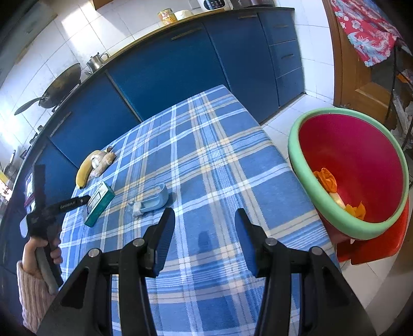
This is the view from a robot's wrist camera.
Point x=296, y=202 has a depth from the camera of 143 mm.
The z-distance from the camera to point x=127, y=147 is 369 mm.
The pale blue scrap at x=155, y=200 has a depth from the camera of 203 mm.
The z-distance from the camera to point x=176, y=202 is 204 mm.
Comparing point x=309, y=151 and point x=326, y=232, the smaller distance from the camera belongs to point x=326, y=232.
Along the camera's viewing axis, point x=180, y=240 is 167 mm out.
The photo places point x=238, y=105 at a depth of 292 mm.
